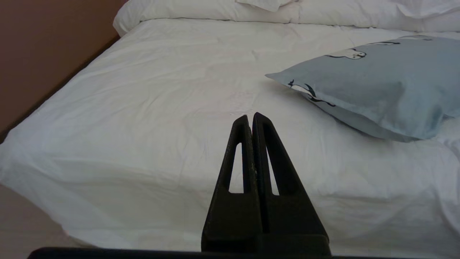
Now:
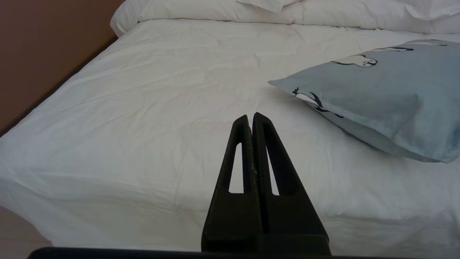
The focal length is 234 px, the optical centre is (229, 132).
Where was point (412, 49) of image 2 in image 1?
[399, 42]
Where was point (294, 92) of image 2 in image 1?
[290, 84]
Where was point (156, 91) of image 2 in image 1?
[160, 84]
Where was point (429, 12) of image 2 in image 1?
[420, 11]
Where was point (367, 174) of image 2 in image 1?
[357, 157]
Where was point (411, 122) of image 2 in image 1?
[395, 106]
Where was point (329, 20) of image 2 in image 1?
[324, 19]
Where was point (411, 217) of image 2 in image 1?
[397, 196]
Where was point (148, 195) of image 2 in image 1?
[155, 177]
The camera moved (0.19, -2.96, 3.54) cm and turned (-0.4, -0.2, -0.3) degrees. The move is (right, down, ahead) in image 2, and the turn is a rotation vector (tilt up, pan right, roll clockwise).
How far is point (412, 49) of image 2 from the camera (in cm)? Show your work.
In image 1: (399, 42)
Lens distortion: small
Without the rotation = (399, 42) rotated by (0.4, 0.2, 0.3) degrees = (401, 41)
Shift in x = 401 - 412 = -11 px
Pixels from centre = 401 - 229 = 172 px
Depth = (focal length * move right - pixels from centre * move ahead) / shift = (234 * 0.19 - 172 * 3.54) / (-11) = (44.46 - 608.88) / (-11) = -564.42 / (-11) = 51.3 cm
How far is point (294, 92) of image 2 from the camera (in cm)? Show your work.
In image 1: (290, 84)
Lens distortion: small
Without the rotation = (290, 84) rotated by (0.4, 0.2, 0.3) degrees = (291, 83)
Shift in y = 83 - 92 = -9 px, too small to triangulate
Depth: about 53.9 cm
